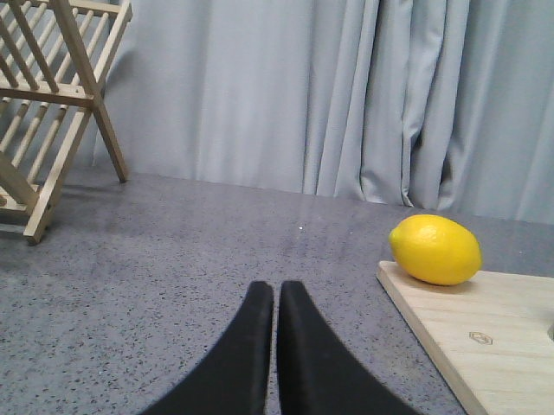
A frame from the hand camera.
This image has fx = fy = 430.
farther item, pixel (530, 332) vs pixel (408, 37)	Pixel (408, 37)
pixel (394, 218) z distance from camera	0.706 metres
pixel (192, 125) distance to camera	0.766 metres
